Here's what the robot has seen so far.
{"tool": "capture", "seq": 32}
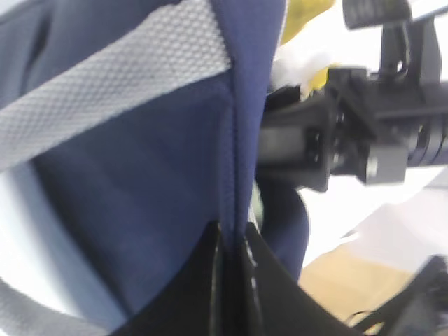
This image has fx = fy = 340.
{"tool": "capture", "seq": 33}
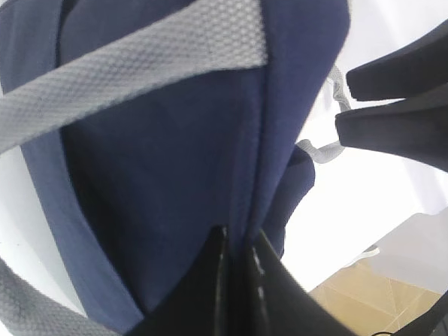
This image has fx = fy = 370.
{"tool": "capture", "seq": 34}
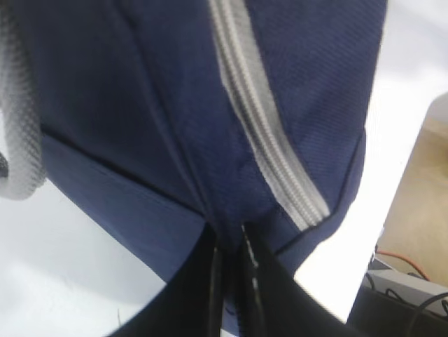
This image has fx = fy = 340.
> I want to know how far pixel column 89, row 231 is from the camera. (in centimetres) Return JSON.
{"value_cm": 27.1}
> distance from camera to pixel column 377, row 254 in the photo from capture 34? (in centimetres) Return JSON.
{"value_cm": 116.8}
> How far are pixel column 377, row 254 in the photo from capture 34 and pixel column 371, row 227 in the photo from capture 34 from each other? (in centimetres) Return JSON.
{"value_cm": 97.1}
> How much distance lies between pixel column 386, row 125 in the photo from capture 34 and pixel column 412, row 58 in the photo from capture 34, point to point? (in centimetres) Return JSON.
{"value_cm": 9.8}
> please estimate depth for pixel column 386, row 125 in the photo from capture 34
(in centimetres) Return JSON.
{"value_cm": 35.5}
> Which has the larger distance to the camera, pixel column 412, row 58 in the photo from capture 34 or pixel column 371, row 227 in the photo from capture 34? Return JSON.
{"value": "pixel column 412, row 58 in the photo from capture 34"}
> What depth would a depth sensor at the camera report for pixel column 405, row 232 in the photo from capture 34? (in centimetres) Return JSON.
{"value_cm": 121.0}
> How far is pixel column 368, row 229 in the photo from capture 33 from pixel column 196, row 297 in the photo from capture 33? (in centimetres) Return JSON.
{"value_cm": 42.1}
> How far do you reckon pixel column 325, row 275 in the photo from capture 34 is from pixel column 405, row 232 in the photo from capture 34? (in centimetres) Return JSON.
{"value_cm": 108.0}
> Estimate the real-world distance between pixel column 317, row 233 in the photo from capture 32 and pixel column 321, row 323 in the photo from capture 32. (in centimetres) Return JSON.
{"value_cm": 37.4}
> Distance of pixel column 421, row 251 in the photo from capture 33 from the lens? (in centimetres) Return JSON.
{"value_cm": 103.0}
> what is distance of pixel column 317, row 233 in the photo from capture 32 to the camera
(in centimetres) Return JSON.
{"value_cm": 42.0}
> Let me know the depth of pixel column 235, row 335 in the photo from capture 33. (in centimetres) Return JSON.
{"value_cm": 9.4}
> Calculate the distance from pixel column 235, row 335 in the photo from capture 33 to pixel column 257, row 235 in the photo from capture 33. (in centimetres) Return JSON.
{"value_cm": 2.5}
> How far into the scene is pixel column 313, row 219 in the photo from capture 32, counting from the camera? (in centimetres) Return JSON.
{"value_cm": 41.6}
